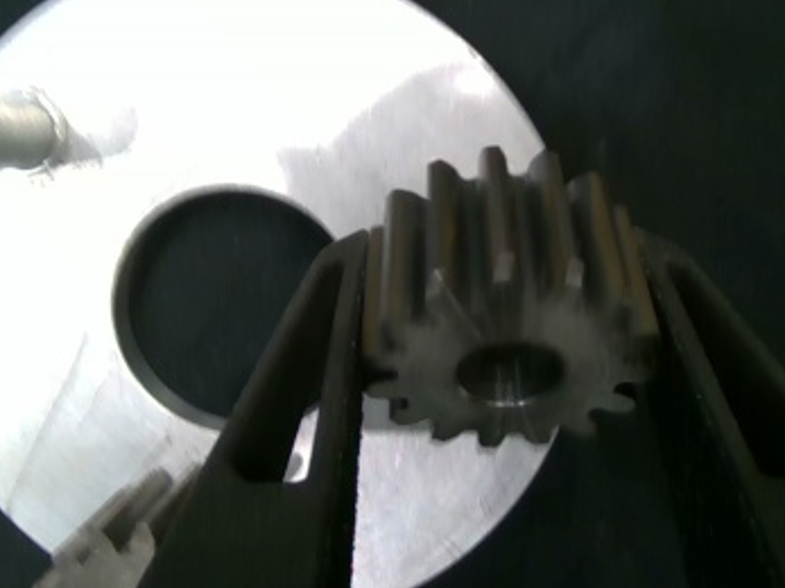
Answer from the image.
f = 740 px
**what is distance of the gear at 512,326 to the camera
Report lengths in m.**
0.093 meters

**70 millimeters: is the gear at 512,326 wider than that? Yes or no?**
no

